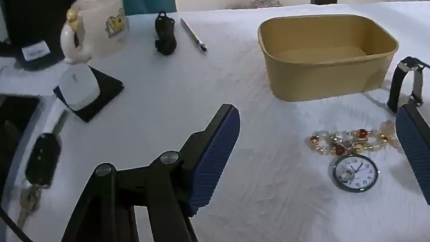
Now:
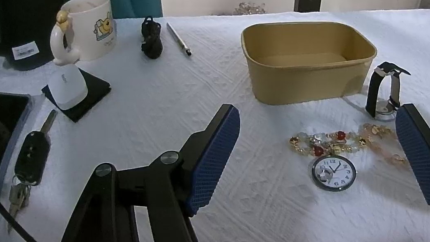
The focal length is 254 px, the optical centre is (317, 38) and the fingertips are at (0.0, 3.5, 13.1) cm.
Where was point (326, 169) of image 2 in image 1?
[348, 169]
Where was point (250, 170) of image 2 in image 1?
[266, 171]
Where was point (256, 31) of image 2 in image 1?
[272, 25]
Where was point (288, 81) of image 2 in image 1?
[307, 77]
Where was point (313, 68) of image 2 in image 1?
[332, 63]
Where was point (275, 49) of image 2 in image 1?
[292, 44]
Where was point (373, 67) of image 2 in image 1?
[395, 62]
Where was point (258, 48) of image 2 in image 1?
[275, 43]
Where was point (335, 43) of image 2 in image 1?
[355, 37]
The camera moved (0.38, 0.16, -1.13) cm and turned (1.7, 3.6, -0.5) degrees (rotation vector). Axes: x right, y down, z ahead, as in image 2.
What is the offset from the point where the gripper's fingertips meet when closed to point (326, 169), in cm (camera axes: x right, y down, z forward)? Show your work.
Same point in image 1: (348, 169)
Lens distortion: too large to triangulate
Estimated depth ≈ 20.6 cm
Right of the camera ≈ 0.8 cm
Down from the camera ≈ 11.7 cm
From the fingertips = (right, down, depth) - fingertips = (0.8, 11.7, 20.6) - (0.0, 3.5, 13.1) = (0.8, 8.2, 7.5) cm
Between the fingers? no
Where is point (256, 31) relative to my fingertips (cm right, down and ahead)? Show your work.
Same point in image 1: (272, 25)
Lens distortion: small
Corrected for the turn = (272, 25) rotated by (-1.7, -3.6, 0.5) degrees = (255, 32)
Parallax in x = 255 - 256 = -1 px, too small to triangulate
Estimated depth ≈ 34.1 cm
Right of the camera ≈ -8.4 cm
Down from the camera ≈ -1.0 cm
From the fingertips = (right, down, depth) - fingertips = (-8.4, -1.0, 34.1) - (0.0, 3.5, 13.1) = (-8.4, -4.5, 21.0) cm
Between the fingers? no
